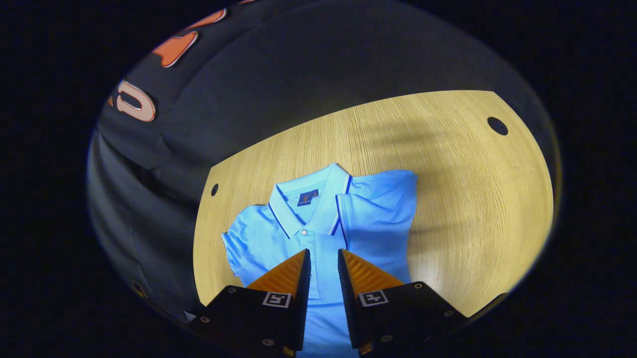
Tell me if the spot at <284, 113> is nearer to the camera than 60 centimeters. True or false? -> true
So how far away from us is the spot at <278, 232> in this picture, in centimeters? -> 27.1 centimeters
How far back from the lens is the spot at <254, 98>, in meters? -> 0.270 meters
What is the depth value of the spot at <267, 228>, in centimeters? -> 28.4 centimeters
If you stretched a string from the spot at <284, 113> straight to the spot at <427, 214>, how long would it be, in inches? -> 14.2 inches
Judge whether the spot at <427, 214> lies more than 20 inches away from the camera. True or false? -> false
